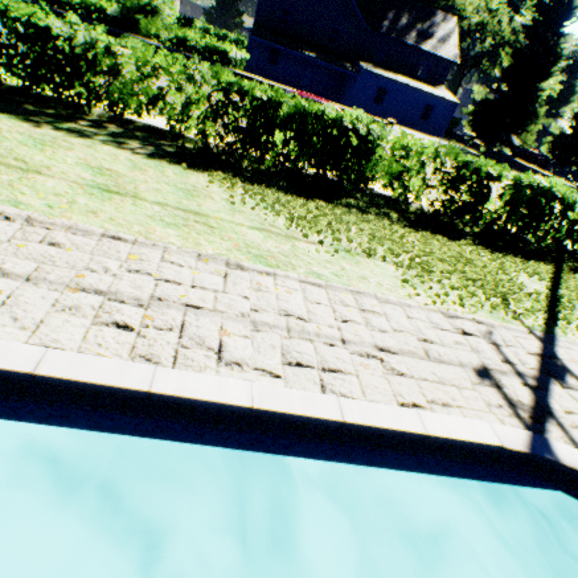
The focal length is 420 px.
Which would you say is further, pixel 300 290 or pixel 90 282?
pixel 300 290

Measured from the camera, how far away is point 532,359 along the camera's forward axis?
6.03 metres

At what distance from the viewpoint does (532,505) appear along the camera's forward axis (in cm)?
460

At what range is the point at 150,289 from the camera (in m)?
4.59

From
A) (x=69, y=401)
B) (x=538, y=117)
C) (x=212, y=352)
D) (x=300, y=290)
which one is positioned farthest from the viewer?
(x=538, y=117)

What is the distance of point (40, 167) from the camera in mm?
6386

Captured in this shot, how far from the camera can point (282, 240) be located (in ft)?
22.7

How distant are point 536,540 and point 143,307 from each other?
4962 millimetres

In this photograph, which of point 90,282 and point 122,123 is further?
point 122,123

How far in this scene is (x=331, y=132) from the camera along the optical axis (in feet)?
32.1

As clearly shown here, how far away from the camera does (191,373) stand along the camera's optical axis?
3.66m

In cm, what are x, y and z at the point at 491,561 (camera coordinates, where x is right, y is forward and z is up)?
(238, 507, -319)

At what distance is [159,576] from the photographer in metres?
4.84

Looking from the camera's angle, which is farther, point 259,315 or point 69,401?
point 259,315

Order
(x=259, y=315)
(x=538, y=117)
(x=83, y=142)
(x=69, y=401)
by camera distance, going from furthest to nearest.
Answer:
1. (x=538, y=117)
2. (x=83, y=142)
3. (x=259, y=315)
4. (x=69, y=401)

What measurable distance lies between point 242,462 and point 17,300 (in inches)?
98.6

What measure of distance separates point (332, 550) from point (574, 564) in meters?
2.61

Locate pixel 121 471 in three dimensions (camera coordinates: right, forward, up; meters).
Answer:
(-1.52, 3.89, -1.64)

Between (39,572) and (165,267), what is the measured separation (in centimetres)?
347

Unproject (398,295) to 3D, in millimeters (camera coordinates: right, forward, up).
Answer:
(1678, 6471, -88)

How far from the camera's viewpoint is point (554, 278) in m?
9.83

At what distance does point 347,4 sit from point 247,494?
45.6 metres

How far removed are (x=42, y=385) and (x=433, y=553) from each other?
15.4ft
